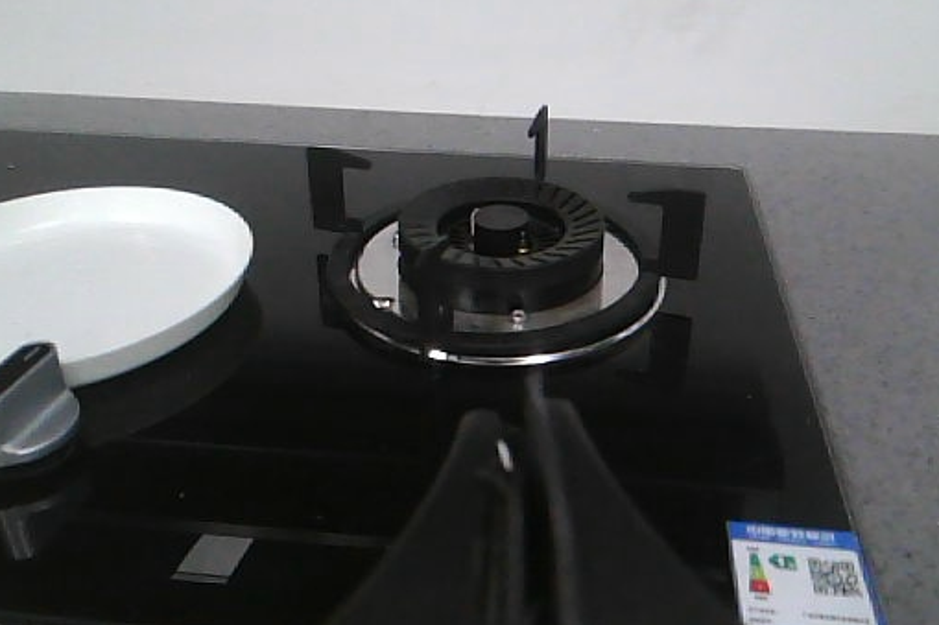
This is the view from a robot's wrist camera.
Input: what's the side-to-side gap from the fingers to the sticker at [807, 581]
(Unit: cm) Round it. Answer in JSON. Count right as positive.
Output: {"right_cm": 10}
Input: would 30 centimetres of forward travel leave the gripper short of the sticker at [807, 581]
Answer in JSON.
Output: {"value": false}
